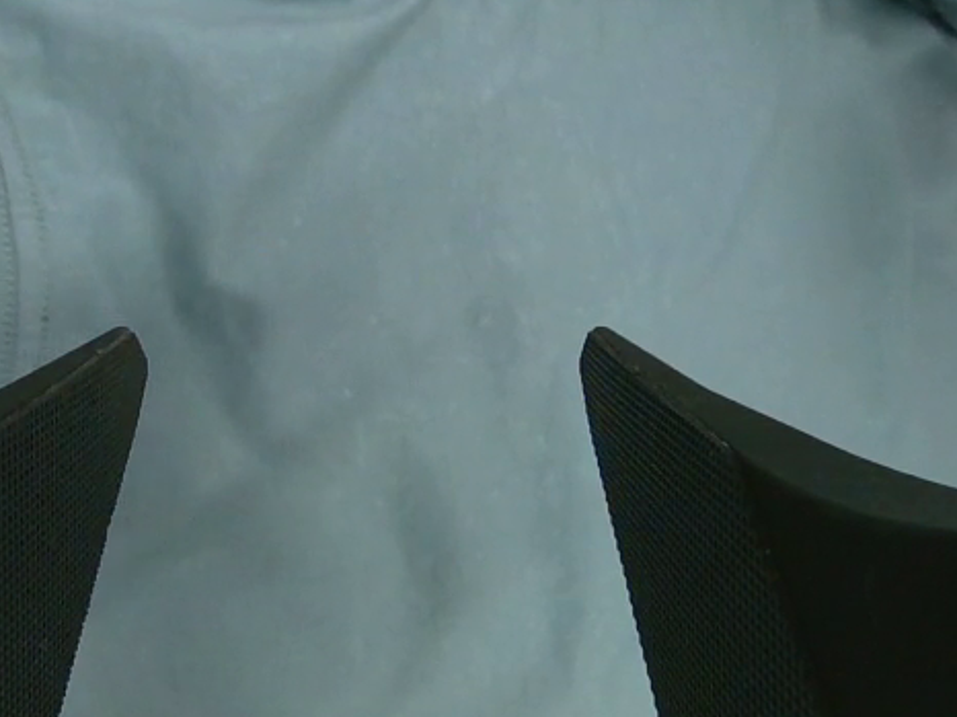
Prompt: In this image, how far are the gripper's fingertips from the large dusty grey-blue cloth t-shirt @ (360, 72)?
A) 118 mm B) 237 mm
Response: A)

